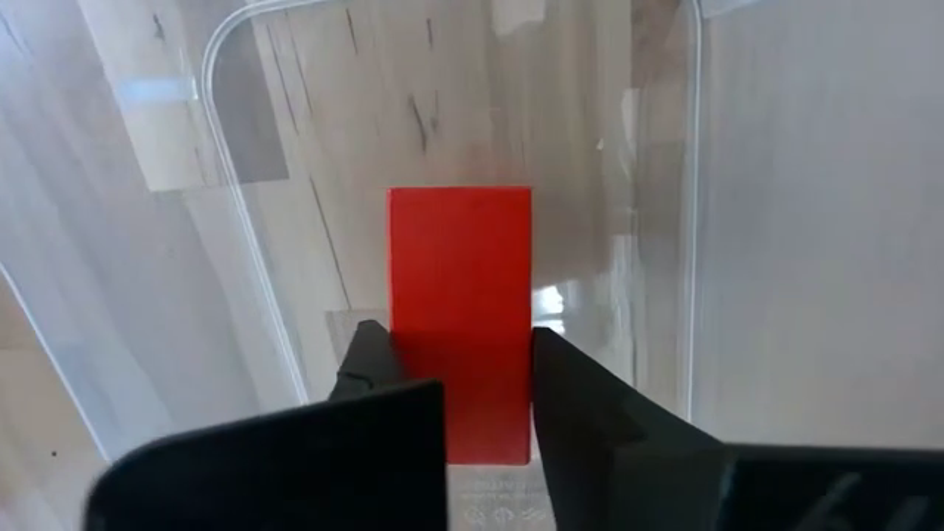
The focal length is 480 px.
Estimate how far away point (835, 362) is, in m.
0.131
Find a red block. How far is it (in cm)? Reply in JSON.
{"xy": [460, 227], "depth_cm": 9.5}
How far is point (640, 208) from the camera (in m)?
0.121
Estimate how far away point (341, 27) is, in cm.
11.2
